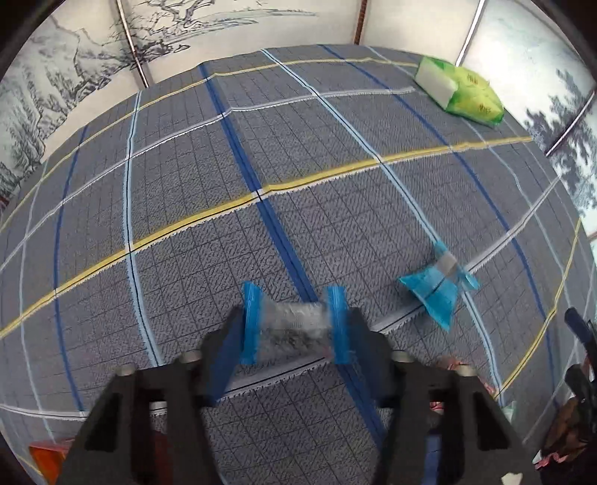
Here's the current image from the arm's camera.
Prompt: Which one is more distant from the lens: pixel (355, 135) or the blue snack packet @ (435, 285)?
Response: pixel (355, 135)

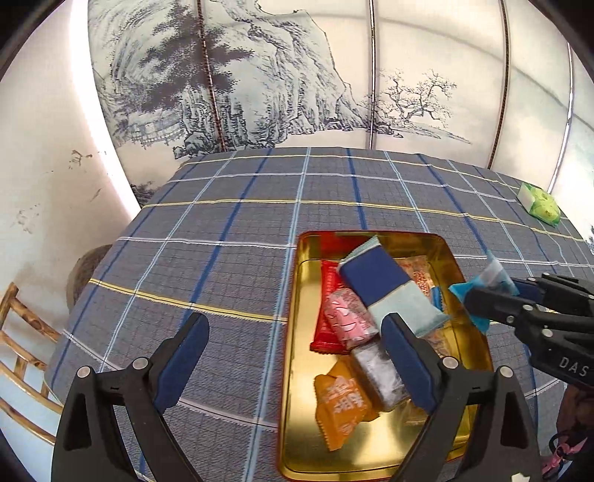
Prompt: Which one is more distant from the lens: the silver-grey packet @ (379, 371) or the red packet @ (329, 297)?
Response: the red packet

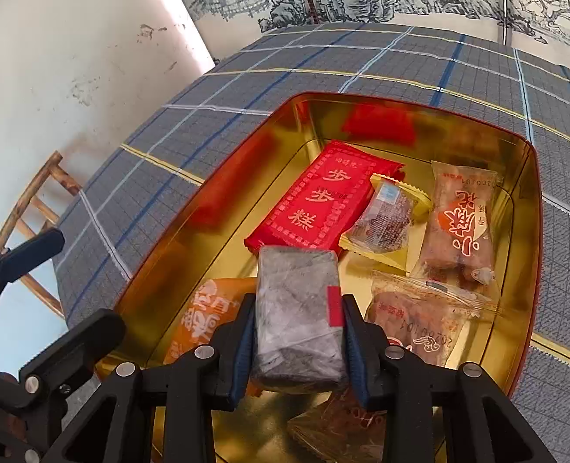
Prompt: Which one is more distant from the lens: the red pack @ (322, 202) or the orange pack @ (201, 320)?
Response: the red pack

